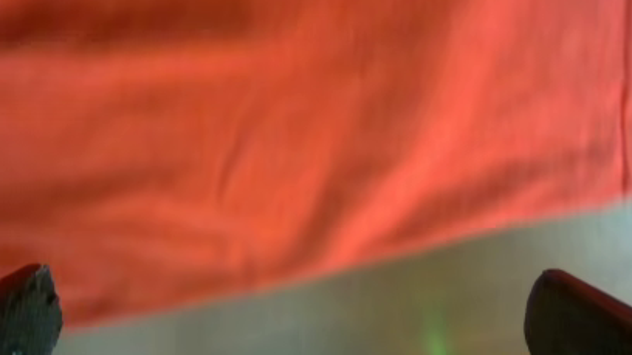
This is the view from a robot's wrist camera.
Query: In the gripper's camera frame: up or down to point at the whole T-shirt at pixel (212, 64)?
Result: Up.
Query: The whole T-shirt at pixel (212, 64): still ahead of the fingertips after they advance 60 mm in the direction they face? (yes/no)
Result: Yes.
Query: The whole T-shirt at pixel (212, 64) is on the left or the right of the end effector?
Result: Left.
